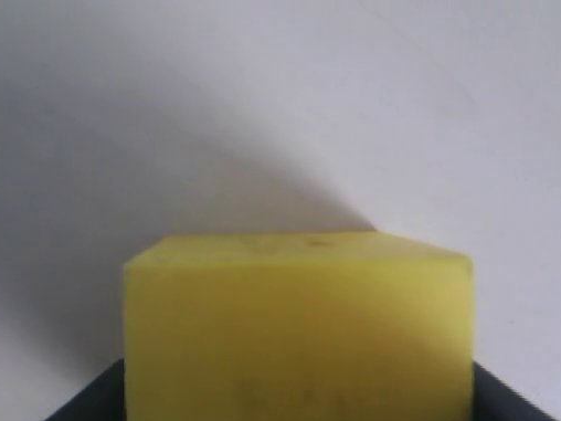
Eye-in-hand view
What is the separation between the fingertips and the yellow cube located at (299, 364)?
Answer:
Approx. 3.5 centimetres.
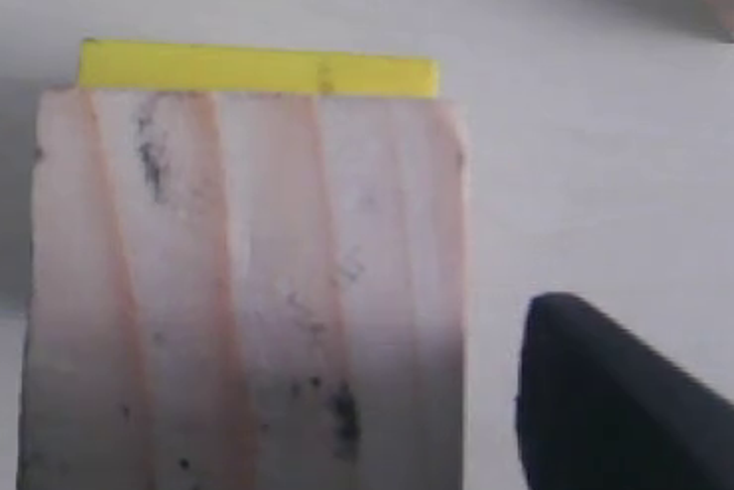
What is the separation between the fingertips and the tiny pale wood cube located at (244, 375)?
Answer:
Approx. 1.3 centimetres.
